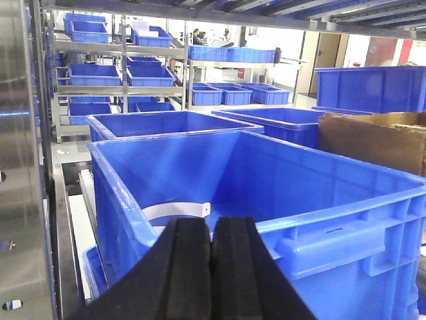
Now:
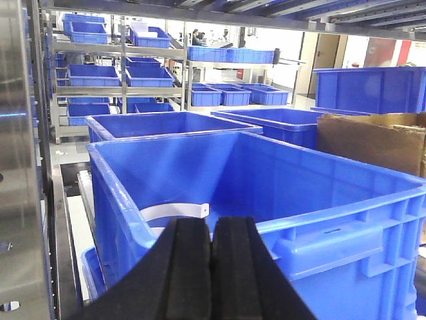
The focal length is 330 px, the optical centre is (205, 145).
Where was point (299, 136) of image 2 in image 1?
[300, 135]
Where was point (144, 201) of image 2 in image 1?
[146, 200]
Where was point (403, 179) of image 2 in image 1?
[404, 178]
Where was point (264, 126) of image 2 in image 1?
[265, 125]
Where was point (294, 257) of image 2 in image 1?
[296, 256]
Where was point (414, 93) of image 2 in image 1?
[415, 92]
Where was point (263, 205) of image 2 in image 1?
[265, 204]
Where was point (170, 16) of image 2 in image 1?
[171, 15]
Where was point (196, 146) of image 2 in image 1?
[197, 145]
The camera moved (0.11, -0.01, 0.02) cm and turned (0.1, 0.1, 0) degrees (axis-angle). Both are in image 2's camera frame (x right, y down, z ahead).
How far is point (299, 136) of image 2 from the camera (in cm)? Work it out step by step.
Match in image 1: (300, 135)
Lens distortion: small
Corrected for the turn = (300, 135) rotated by (-0.1, -0.1, 0) degrees = (299, 136)
Disparity in x = 299 - 299 = 0 px, too small to triangulate
Estimated depth ≈ 81.7 cm
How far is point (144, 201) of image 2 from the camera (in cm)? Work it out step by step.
Match in image 1: (146, 200)
Lens distortion: small
Corrected for the turn = (146, 200) rotated by (-0.1, -0.1, 0) degrees = (145, 201)
Disparity in x = 145 - 144 = 1 px, too small to triangulate
Estimated depth ≈ 64.3 cm
